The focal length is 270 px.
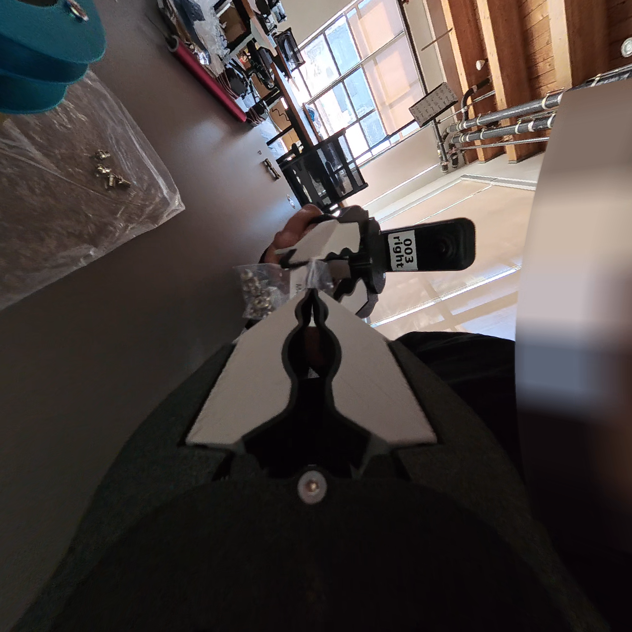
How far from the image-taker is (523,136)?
3.45 metres

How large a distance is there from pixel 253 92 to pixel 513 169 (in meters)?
3.77

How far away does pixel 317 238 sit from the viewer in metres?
0.17

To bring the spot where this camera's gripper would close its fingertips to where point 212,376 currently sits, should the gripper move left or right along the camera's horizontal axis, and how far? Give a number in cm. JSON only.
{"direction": "left", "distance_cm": 3.2}

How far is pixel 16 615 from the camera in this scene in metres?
0.08

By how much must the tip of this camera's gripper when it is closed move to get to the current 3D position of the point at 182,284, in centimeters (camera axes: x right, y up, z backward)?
(-10.2, 1.0, -4.9)

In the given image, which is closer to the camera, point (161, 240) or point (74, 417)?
point (74, 417)

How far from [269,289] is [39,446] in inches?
4.68

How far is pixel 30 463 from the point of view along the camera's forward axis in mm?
97

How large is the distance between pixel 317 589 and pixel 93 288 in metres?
0.17

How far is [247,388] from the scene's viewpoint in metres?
0.08

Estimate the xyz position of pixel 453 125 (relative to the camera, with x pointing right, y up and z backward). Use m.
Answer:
(2.384, 3.290, -4.590)

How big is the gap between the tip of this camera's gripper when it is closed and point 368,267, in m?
0.11

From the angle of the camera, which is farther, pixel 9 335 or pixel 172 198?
pixel 172 198

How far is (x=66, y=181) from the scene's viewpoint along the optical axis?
0.15m

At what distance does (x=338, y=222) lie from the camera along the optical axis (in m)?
0.19

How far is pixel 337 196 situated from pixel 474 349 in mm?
2121

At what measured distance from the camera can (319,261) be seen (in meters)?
0.16

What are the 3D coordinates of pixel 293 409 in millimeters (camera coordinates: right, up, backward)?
(-6, -26, -72)

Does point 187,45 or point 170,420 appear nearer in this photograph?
point 170,420

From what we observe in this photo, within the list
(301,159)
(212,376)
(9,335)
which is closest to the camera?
(212,376)

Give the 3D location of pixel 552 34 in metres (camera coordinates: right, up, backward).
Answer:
(2.212, 2.634, -2.483)

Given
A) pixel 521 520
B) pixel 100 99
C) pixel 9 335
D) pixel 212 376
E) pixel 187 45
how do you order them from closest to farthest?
1. pixel 521 520
2. pixel 212 376
3. pixel 9 335
4. pixel 100 99
5. pixel 187 45

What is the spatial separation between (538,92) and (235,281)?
4.92 meters

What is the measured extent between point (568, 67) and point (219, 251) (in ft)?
13.22

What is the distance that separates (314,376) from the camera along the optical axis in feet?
1.15

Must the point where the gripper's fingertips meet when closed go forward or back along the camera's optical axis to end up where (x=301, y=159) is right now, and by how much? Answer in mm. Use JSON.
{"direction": "forward", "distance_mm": 1922}
